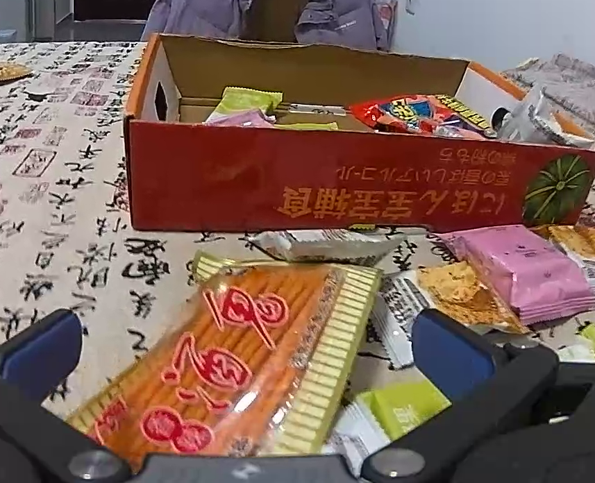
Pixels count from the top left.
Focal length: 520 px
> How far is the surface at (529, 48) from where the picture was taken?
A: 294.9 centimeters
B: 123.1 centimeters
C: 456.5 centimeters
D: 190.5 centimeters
B: 123.1 centimeters
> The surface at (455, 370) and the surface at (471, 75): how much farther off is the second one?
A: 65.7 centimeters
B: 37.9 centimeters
B: 37.9 centimeters
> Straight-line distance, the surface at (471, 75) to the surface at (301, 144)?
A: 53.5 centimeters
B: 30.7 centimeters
B: 30.7 centimeters
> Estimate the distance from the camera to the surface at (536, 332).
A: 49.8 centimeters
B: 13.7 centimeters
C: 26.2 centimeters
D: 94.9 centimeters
C: 26.2 centimeters
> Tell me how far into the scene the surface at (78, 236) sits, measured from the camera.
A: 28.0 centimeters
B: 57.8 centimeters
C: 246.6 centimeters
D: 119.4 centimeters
A: 28.0 centimeters
